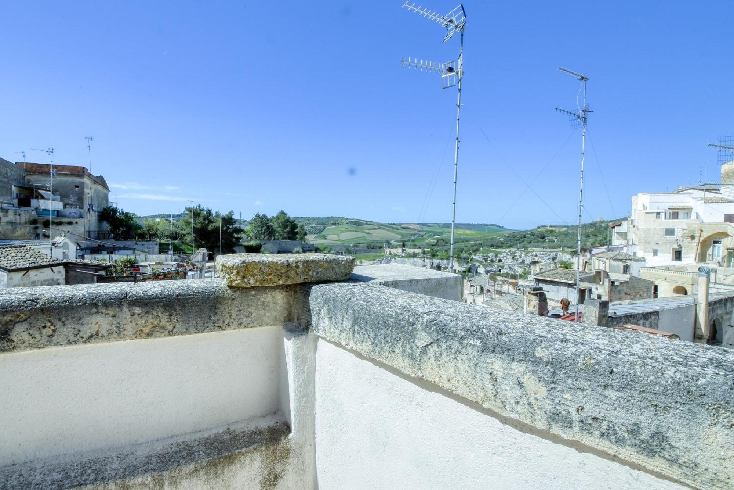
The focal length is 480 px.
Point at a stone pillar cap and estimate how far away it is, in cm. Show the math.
Pixel: (282, 268)
Endpoints: (216, 270), (353, 267)
Span in pixels = sqrt((353 - 216)**2 + (270 - 267)**2) = 137 px
Real span ~ 60.0 cm
Depth = focal length * real span / span in pixels = 480 * 60.0 / 137 = 210.2 cm
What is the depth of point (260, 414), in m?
2.144
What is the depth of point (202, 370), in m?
2.101
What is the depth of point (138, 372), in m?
2.068
